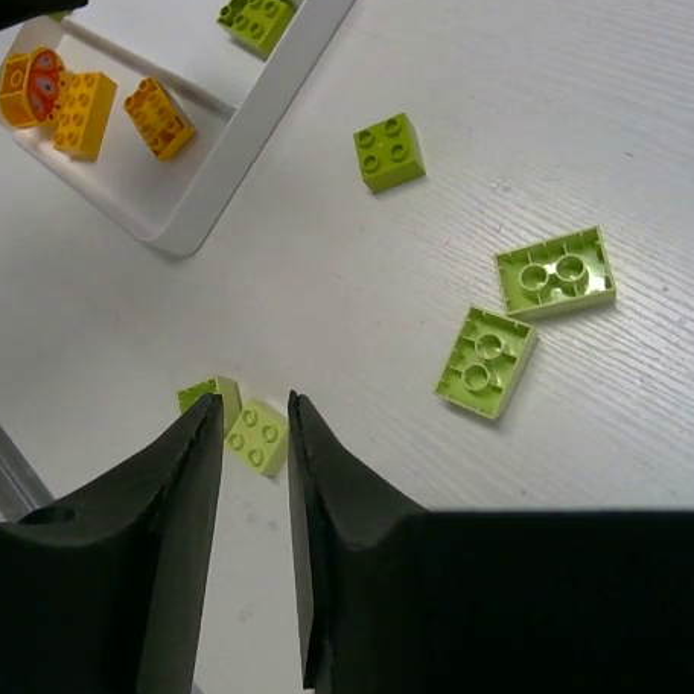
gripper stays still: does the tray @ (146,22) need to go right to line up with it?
yep
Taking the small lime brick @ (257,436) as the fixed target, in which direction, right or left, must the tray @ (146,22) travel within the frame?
right
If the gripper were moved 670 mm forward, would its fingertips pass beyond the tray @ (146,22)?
yep
